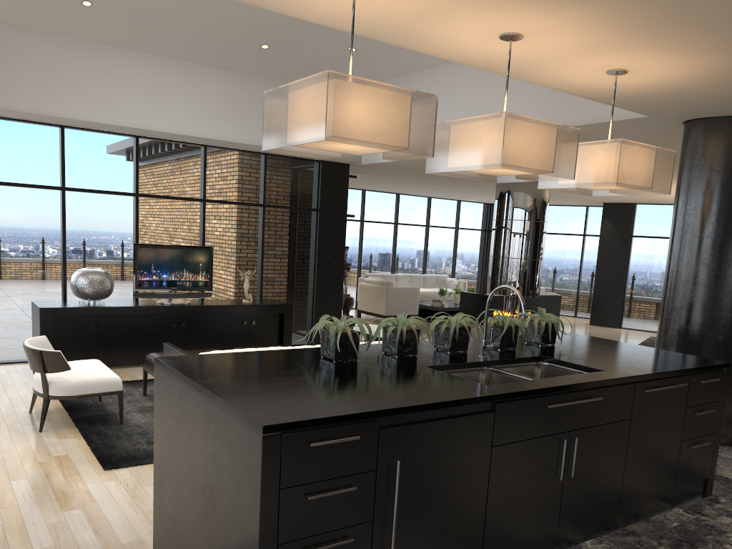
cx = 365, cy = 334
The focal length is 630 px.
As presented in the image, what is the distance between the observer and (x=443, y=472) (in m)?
2.55

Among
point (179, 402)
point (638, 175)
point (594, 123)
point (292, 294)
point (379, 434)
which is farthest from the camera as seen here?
point (292, 294)

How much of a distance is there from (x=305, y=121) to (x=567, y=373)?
201 cm

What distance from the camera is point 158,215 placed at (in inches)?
315

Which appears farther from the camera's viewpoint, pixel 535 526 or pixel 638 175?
pixel 638 175

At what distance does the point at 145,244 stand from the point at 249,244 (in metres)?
1.63

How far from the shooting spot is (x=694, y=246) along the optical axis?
16.1ft

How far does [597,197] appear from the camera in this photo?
502 inches

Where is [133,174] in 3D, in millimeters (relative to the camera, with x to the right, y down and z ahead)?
(-2858, -1968, 7751)

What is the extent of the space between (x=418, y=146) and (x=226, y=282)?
640 cm

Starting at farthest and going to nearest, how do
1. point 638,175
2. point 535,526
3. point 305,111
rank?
point 638,175
point 535,526
point 305,111

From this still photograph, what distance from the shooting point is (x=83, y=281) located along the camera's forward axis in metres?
7.03

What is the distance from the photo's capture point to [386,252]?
1505cm

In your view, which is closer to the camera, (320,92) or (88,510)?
(320,92)

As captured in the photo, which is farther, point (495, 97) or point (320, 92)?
point (495, 97)

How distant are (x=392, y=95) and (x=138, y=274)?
573 centimetres

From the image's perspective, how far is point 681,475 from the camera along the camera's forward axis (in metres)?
3.69

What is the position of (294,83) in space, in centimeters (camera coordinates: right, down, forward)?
(-29, -102, 255)

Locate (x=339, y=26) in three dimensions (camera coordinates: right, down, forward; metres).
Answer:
(-0.13, -1.56, 3.20)

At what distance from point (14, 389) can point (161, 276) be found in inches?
84.6

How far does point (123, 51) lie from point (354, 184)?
21.5 ft

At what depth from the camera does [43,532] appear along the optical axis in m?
3.44

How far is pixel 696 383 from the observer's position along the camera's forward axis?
3618mm
